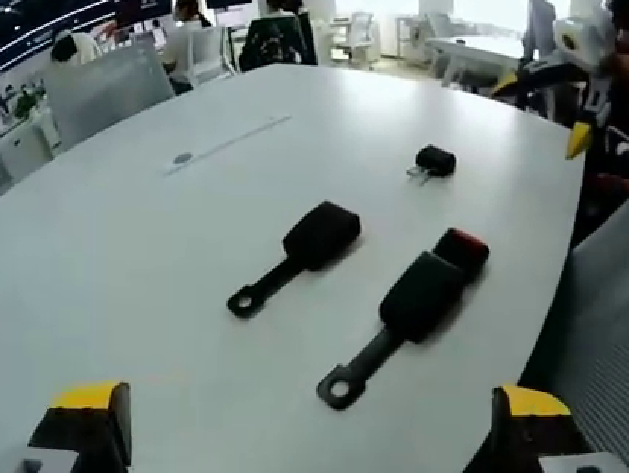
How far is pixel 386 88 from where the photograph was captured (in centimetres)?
74.8

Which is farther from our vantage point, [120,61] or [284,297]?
[120,61]

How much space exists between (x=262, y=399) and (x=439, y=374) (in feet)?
0.449

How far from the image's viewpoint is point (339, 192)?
1.334 feet

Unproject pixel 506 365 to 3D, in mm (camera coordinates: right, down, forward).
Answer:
(157, 105, 213)

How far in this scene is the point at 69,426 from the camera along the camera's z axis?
0.195ft

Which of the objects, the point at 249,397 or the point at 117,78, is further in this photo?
the point at 117,78

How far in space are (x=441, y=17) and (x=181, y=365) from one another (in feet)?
11.313

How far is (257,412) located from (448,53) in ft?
8.412

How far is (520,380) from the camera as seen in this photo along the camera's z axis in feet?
0.689

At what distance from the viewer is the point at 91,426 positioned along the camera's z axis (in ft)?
0.203

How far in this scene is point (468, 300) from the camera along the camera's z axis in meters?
0.267

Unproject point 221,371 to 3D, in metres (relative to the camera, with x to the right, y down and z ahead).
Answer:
(-0.075, 0.110, 0.237)

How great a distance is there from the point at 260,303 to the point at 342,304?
0.243 feet

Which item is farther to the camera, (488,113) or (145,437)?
(488,113)

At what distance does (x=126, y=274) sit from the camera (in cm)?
32.7

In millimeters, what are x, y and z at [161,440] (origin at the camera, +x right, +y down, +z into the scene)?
(-116, 157, 191)

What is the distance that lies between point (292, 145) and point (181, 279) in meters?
0.303

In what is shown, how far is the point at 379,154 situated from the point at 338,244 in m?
0.218

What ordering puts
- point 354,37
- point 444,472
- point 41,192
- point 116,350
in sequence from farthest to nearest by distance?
point 354,37 > point 41,192 > point 116,350 > point 444,472

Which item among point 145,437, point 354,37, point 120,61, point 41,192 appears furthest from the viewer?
point 354,37

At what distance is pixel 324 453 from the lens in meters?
0.184

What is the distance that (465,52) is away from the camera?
185.6cm
